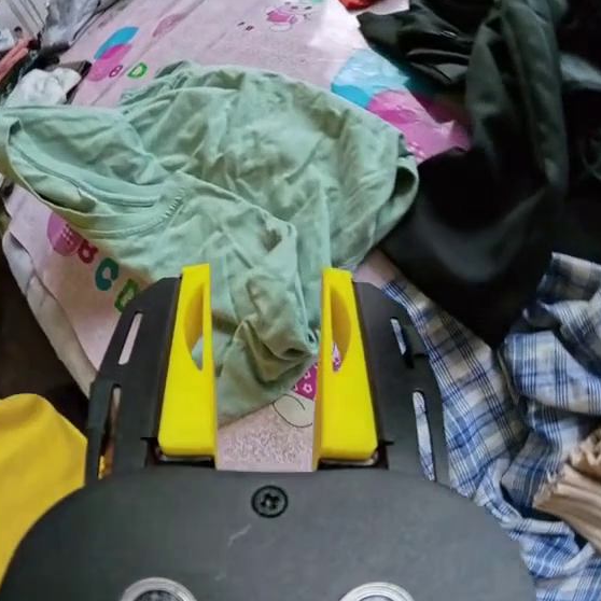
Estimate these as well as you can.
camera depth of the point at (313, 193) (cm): 38.7
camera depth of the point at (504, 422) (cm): 29.9
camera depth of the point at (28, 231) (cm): 51.1
